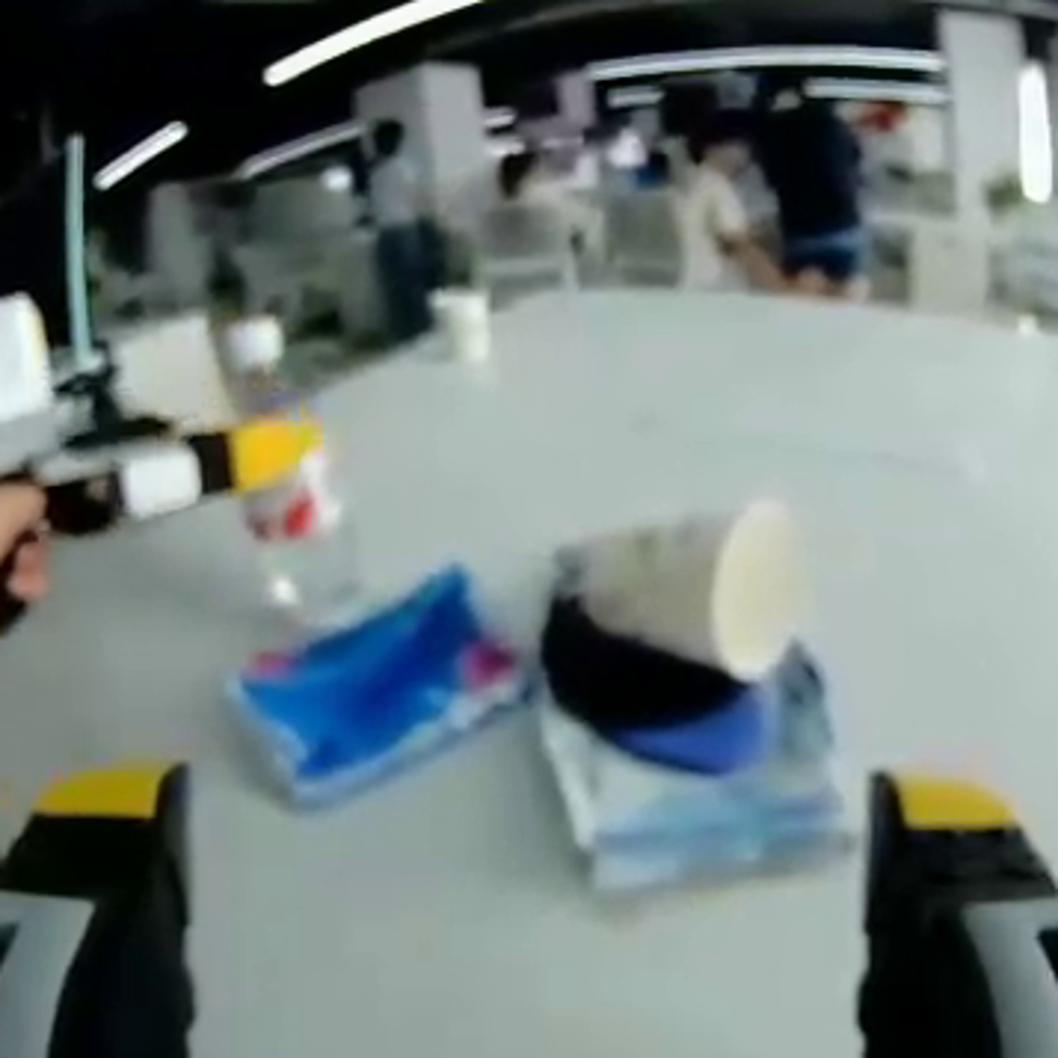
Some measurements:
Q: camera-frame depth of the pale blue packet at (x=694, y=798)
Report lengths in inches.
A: 9 inches
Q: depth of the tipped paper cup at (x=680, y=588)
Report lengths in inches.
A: 9 inches
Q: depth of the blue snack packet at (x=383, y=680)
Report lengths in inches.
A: 11 inches
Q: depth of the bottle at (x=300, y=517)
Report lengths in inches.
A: 12 inches
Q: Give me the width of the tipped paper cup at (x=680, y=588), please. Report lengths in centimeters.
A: 6 centimeters
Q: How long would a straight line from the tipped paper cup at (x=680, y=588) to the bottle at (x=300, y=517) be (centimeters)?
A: 19 centimeters
